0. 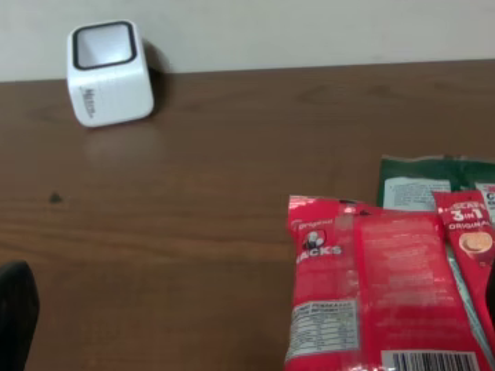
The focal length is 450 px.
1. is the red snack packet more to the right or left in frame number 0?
right
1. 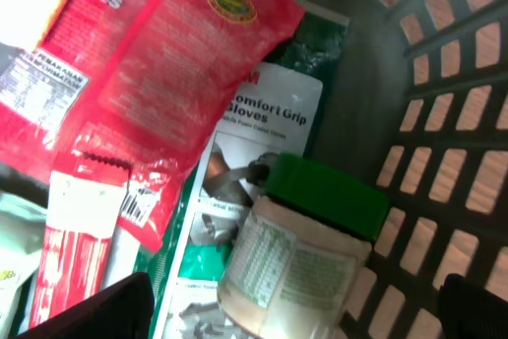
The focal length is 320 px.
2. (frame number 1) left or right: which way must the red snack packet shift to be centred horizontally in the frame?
right
